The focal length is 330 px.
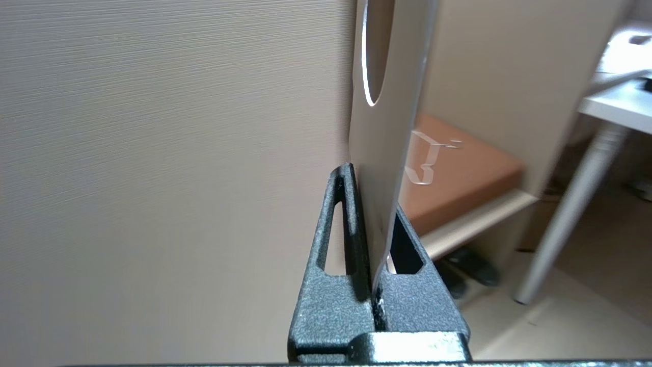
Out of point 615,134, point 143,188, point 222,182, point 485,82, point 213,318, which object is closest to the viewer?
point 143,188

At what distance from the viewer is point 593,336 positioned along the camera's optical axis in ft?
3.38

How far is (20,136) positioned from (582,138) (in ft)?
3.58

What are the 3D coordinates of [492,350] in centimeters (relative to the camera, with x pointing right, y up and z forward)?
(50.8, -48.7, 99.5)

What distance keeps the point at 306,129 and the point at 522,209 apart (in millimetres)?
900

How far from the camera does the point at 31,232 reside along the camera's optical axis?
0.19m

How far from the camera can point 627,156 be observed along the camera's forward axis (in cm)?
150.9

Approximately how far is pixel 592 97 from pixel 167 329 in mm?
935

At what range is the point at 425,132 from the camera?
1.02 meters

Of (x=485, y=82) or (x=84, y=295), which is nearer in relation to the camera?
(x=84, y=295)

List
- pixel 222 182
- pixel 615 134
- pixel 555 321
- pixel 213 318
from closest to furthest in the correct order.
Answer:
1. pixel 222 182
2. pixel 213 318
3. pixel 615 134
4. pixel 555 321

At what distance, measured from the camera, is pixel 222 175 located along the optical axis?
0.25 m

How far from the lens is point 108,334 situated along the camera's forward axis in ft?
0.83

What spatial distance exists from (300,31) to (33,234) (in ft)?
0.69

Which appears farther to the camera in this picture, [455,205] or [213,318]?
[455,205]

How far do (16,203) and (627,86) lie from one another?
3.581 feet

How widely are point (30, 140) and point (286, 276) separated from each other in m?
0.24

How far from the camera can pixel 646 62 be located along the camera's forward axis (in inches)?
31.49

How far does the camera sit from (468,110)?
101.0cm

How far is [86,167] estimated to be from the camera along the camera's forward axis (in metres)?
0.19

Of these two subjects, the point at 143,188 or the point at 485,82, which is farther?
the point at 485,82

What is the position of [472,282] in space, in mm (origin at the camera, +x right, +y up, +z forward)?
(494, -308, 1105)

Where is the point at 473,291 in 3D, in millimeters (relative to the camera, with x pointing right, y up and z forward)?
(491, -333, 1086)
